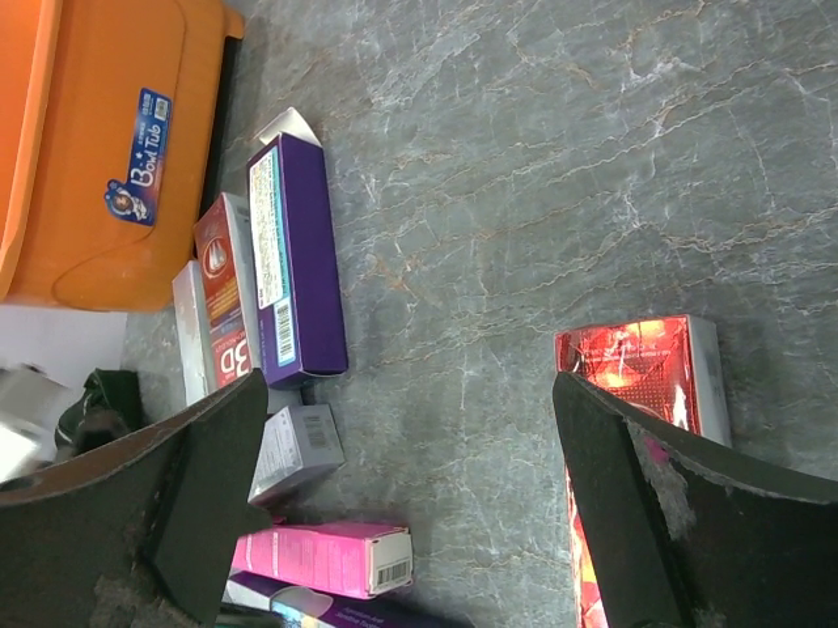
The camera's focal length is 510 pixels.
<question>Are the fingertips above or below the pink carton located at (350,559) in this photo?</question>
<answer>In the photo, the fingertips are above the pink carton located at (350,559).</answer>
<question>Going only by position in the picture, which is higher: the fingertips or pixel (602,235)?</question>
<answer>In the picture, pixel (602,235) appears higher than the fingertips.</answer>
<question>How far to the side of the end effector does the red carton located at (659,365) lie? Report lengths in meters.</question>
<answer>Estimate: 0.092m right.</answer>
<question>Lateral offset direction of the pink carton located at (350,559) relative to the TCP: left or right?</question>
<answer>For the pink carton located at (350,559), it's left.</answer>
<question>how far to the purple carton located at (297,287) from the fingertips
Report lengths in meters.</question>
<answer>Approximately 0.222m.</answer>
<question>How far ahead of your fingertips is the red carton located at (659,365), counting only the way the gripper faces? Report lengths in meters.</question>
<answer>Approximately 0.026m.</answer>
